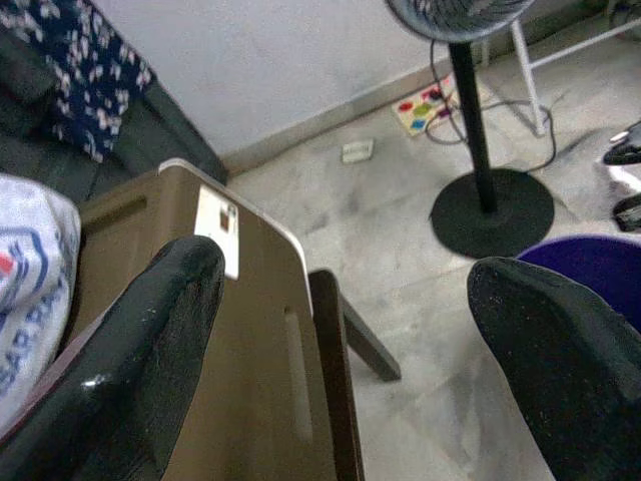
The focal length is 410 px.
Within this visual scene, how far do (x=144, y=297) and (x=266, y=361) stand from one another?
301 millimetres

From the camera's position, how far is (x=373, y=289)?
104.2cm

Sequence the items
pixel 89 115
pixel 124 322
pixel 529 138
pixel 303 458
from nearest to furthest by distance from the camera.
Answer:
1. pixel 124 322
2. pixel 303 458
3. pixel 89 115
4. pixel 529 138

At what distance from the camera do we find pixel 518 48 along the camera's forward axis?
3.344ft

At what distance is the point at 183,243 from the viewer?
0.290ft

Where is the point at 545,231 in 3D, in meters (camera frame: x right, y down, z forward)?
(0.510, -0.024, 0.920)

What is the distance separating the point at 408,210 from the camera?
1135mm

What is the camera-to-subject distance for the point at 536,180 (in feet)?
3.265

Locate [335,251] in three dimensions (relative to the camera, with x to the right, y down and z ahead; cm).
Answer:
(3.9, 2.5, 116.0)

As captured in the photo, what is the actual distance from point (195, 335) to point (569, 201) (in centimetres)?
107.4

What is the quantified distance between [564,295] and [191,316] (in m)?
0.069

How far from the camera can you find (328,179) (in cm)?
133.2

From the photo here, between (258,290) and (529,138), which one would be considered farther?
(529,138)

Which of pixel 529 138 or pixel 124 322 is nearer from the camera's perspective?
pixel 124 322

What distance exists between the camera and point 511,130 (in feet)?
3.758

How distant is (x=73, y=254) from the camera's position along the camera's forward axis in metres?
0.392

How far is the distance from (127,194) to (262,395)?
0.802 ft

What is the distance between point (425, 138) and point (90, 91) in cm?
91.1

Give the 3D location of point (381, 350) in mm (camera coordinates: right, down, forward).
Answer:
(118, 213, 804)

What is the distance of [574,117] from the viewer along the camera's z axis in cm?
108.5

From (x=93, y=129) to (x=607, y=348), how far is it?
3.309 ft

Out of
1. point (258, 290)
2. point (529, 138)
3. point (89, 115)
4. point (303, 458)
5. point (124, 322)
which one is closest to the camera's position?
point (124, 322)

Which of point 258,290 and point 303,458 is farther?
point 258,290
